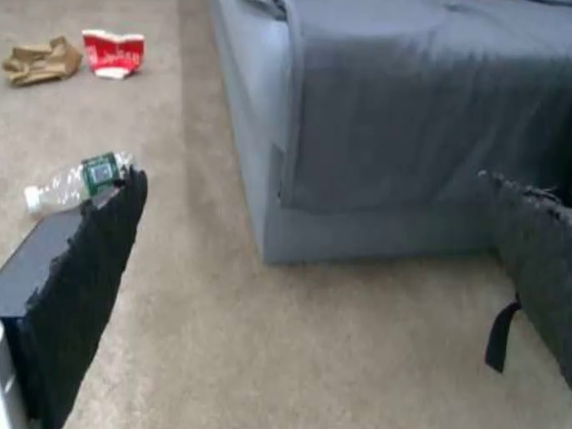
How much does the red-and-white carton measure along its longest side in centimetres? about 15.5 cm
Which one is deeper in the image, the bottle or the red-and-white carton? the red-and-white carton
